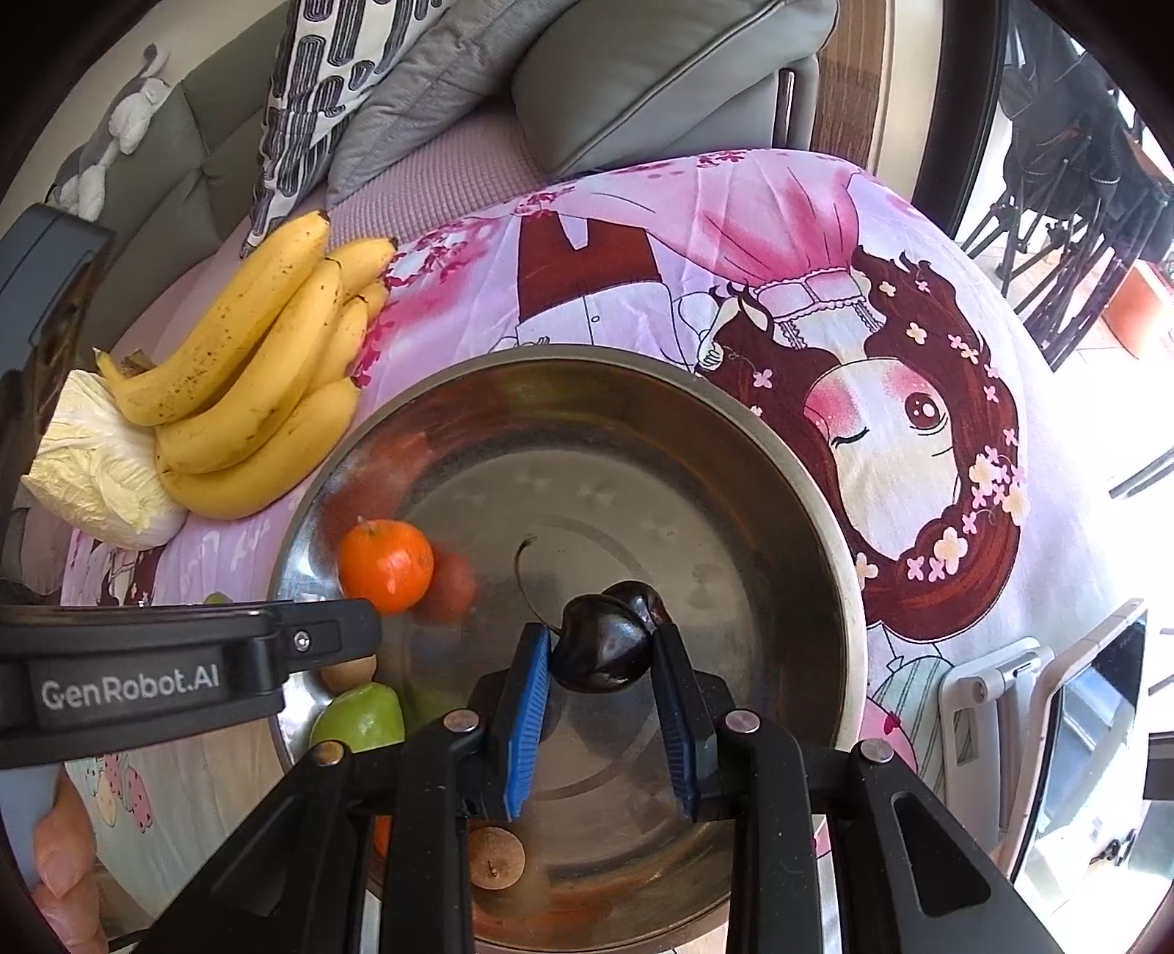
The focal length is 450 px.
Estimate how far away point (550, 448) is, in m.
0.191
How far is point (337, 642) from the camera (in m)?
0.111
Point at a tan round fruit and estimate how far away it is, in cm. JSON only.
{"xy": [340, 677], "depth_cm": 16.1}
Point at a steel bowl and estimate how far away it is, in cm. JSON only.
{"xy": [617, 459], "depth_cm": 18.3}
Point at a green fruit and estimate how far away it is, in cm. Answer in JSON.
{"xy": [365, 717], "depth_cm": 14.4}
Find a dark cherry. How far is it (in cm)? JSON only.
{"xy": [605, 643], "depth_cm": 11.3}
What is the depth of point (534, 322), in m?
0.225
